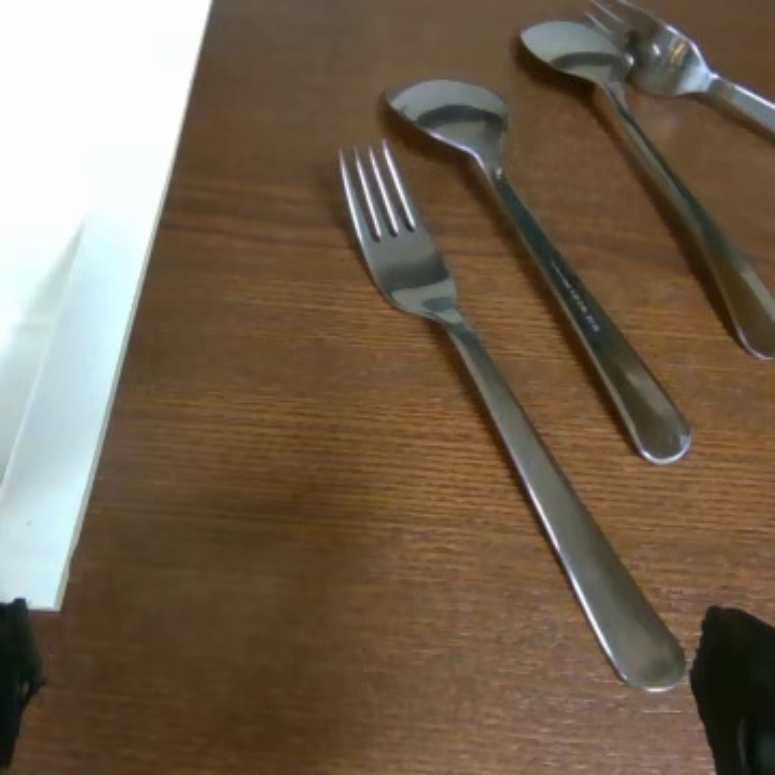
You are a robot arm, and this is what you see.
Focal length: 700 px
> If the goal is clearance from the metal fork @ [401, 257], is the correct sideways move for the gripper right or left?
left
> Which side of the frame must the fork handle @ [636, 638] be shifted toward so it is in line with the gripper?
left
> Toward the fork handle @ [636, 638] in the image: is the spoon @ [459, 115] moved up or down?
down
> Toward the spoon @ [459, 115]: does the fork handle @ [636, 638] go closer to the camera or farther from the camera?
farther
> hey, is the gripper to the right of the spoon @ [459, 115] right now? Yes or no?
No
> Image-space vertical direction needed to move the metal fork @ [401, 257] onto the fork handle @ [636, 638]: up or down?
down
